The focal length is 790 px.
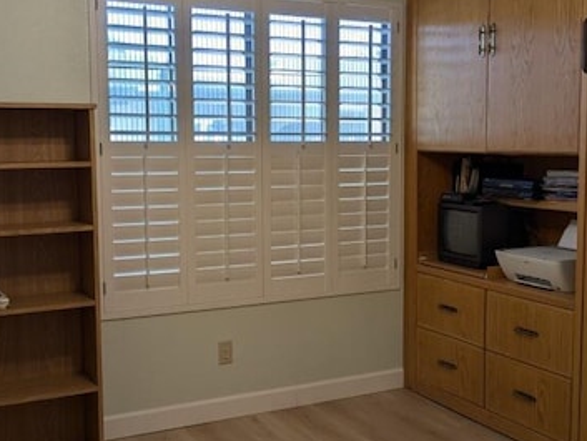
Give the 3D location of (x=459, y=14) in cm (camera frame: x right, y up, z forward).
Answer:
(82, 102, 386)

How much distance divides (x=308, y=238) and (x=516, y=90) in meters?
1.27

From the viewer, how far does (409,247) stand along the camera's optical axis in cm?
430

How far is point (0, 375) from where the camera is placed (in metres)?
3.46

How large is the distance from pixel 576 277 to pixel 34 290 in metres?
2.32

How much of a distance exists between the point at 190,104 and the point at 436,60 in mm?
1286

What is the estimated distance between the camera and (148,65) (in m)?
3.59

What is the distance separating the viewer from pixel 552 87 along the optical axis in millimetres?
3345

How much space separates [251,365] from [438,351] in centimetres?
97

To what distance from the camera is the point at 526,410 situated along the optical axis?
3558 millimetres

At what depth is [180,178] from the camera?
3719 millimetres

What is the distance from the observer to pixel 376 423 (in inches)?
153

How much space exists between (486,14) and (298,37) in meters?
0.92

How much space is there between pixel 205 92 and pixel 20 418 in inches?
65.2

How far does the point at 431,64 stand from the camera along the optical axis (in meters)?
4.06

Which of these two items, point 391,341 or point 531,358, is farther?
point 391,341

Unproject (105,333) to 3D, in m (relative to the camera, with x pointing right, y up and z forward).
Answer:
(-0.85, -0.51, 3.66)

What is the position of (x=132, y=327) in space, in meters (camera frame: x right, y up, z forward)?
(-0.74, -0.49, 3.72)

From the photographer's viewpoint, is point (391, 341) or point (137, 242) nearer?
point (137, 242)

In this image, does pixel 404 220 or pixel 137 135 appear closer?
pixel 137 135

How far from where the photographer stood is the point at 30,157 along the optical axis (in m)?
3.41
